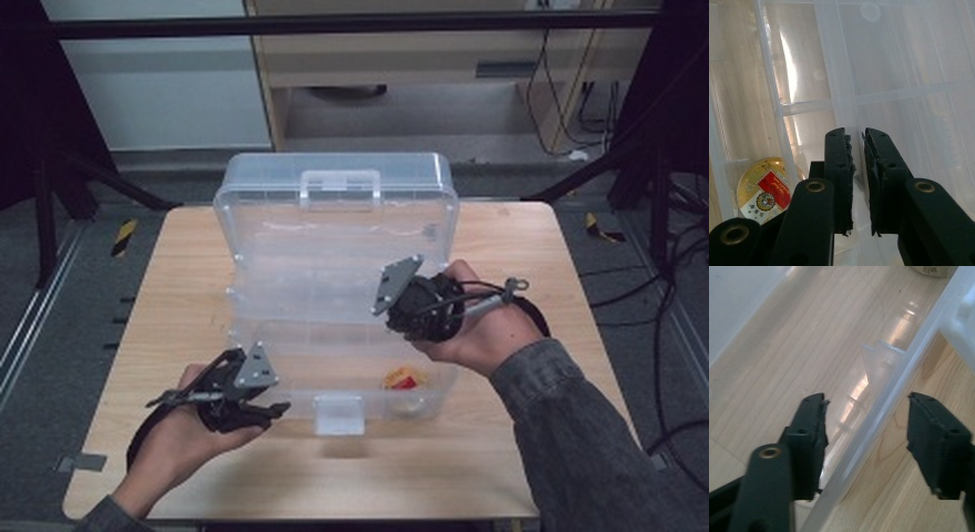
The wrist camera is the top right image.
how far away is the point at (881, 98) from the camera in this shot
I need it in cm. Roughly 18.2 cm.
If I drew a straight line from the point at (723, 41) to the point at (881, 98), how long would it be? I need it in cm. Roughly 20.1 cm.
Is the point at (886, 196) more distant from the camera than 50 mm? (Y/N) Y.
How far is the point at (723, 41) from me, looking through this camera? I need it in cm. Roughly 26.7 cm.
